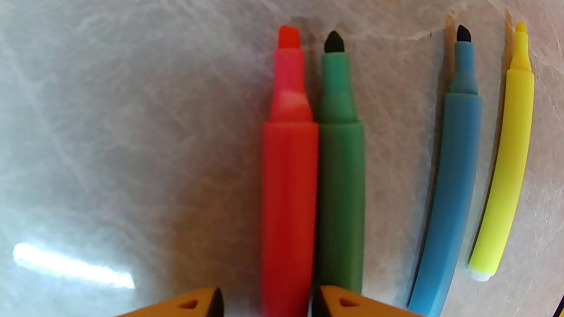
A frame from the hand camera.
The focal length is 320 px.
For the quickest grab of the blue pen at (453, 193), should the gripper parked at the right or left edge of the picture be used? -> Right
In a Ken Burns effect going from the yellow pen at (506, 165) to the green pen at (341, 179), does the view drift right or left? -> Left
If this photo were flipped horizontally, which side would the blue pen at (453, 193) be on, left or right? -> Left
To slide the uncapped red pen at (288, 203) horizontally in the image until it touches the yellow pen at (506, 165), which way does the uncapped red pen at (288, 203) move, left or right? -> Right
